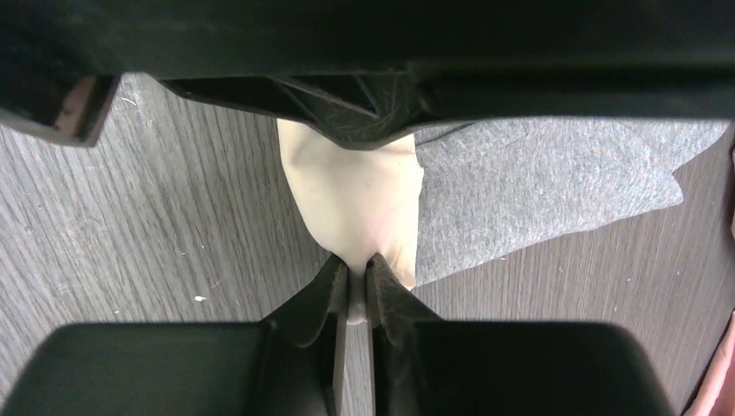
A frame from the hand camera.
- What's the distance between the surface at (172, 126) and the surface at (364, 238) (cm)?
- 7.2 centimetres
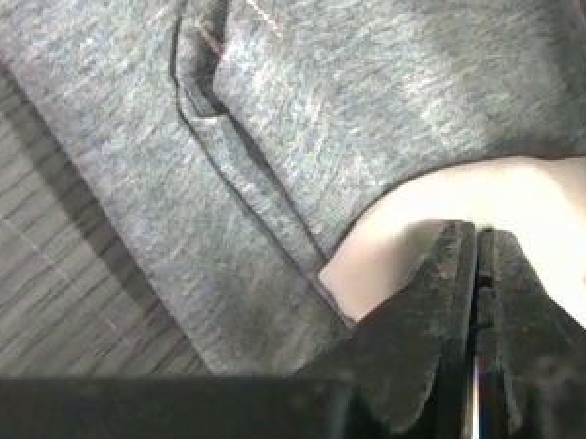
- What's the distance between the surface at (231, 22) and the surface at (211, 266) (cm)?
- 3.9 centimetres
